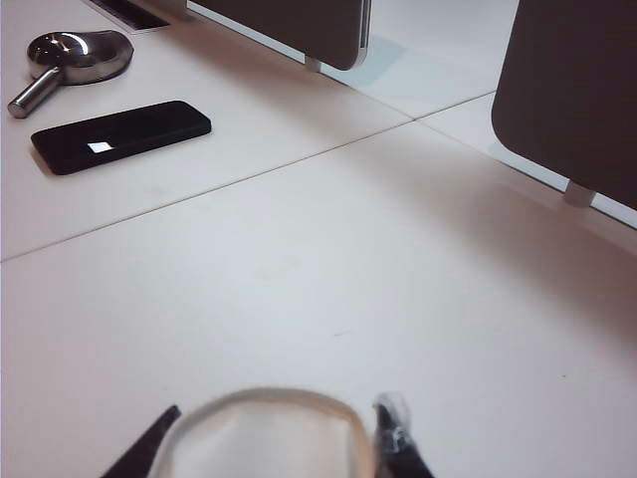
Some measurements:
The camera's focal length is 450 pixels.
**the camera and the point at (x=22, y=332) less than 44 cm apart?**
yes

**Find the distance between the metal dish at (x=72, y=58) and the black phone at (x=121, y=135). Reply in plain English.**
About 21.0 cm, straight-line.

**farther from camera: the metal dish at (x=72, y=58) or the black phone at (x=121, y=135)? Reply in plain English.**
The more distant is the metal dish.

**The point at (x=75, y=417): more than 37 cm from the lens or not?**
no

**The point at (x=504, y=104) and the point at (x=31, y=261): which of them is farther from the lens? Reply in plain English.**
That's the point at (x=504, y=104).

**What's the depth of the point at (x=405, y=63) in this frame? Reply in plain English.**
I'd estimate 68.1 cm.

